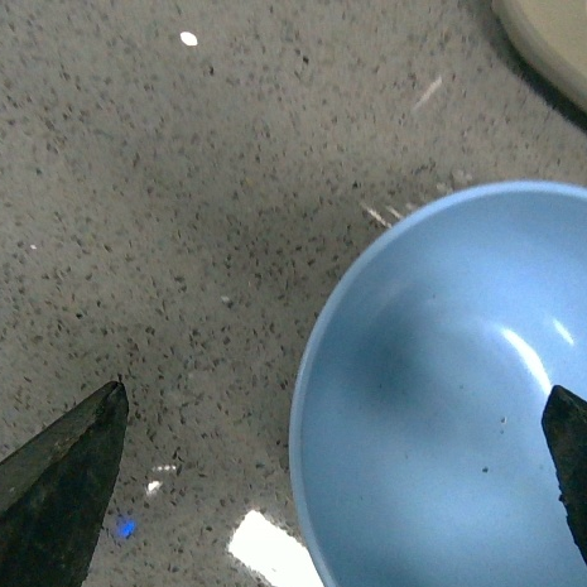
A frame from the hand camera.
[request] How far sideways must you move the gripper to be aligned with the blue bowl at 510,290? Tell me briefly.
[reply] About 2.6 in to the right.
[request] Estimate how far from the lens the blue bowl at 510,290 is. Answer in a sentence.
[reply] That's 6.7 in.
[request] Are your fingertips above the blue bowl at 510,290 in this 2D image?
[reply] No.
